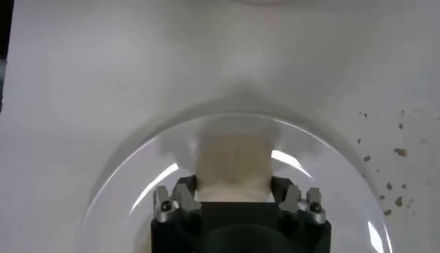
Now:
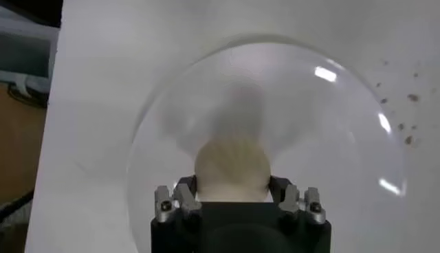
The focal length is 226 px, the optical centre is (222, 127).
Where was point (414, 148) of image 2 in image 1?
[407, 210]
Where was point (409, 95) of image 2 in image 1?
[396, 149]
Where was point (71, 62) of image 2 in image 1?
[16, 144]
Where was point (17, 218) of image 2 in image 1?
out of view
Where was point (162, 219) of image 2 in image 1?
on the gripper
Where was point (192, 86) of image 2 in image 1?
[145, 165]
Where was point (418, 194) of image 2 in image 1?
out of view
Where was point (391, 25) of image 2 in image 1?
[368, 73]
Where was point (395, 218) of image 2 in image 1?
out of view
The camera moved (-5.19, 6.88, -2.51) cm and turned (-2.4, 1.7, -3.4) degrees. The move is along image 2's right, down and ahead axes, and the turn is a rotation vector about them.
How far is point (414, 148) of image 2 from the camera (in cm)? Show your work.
Match in image 1: (407, 210)
Lens distortion: small
With the camera's turn undone = (407, 210) rotated by (2.4, -1.7, 3.4) degrees = (389, 208)
Disparity in y = 208 − 148 = 60 px
Pixels from centre = 208 − 127 = 81 px
Depth = (focal length × move down − pixels from centre × move ahead) / disparity = (226 × 6.88 − 81 × (-2.51)) / 60 = (1554.88 − (-203.31)) / 60 = 1758.19 / 60 = 29.3 cm
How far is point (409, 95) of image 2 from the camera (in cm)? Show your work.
Match in image 1: (396, 149)
Lens distortion: small
With the camera's turn undone = (396, 149) rotated by (2.4, -1.7, 3.4) degrees = (384, 149)
Disparity in y = 149 − 95 = 54 px
Pixels from centre = 149 − 127 = 22 px
Depth = (focal length × move down − pixels from centre × move ahead) / disparity = (226 × 6.88 − 22 × (-2.51)) / 54 = (1554.88 − (-55.22)) / 54 = 1610.1 / 54 = 29.8 cm
